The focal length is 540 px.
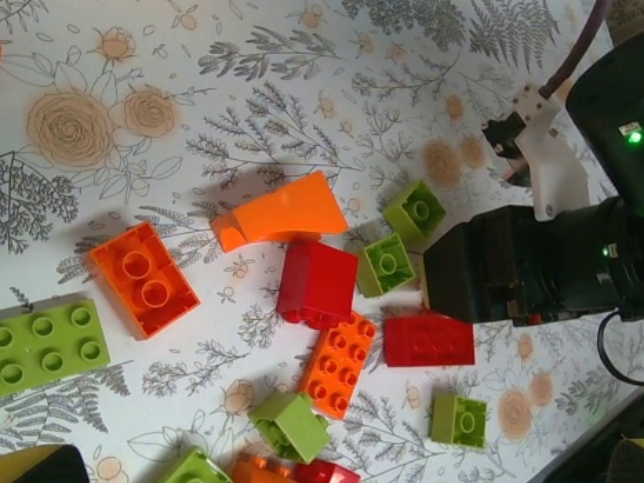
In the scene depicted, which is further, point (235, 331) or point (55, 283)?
point (235, 331)

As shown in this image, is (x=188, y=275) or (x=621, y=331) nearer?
(x=188, y=275)

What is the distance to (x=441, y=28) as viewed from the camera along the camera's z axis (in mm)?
449

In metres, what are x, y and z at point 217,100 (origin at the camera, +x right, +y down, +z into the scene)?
(-0.061, -0.082, 0.320)

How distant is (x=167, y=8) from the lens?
0.314 metres

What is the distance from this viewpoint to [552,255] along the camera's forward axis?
28.7 centimetres

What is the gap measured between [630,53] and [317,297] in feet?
0.604

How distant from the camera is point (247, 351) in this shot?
0.975 ft

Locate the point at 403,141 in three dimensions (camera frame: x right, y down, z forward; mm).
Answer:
(60, -73, 398)

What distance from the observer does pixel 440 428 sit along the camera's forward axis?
34.8 centimetres

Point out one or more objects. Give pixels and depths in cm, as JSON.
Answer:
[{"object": "orange lego", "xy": [339, 365], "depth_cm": 31.6}, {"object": "green lego", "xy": [21, 351], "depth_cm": 23.0}, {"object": "red lego", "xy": [317, 283], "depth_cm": 29.5}]

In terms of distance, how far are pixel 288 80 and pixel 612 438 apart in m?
0.405

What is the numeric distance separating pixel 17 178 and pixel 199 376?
0.422 feet

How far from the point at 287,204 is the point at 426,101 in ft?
0.604

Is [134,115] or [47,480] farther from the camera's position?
[134,115]

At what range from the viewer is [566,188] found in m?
0.310

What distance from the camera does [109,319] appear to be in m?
0.261

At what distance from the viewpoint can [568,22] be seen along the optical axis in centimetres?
57.1
